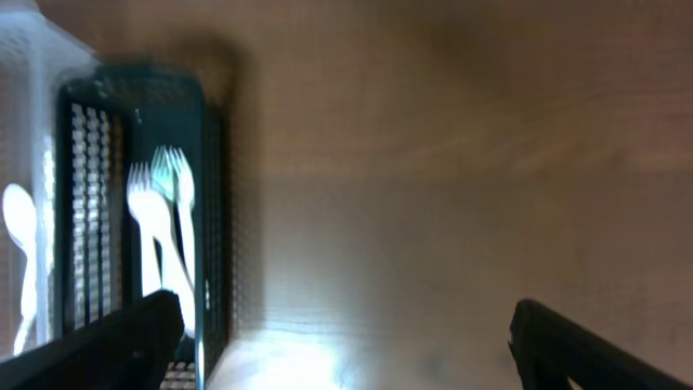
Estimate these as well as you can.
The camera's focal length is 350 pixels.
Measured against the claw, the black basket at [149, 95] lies left.
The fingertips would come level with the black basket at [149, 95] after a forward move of 270 millimetres.
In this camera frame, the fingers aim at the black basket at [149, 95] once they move up.
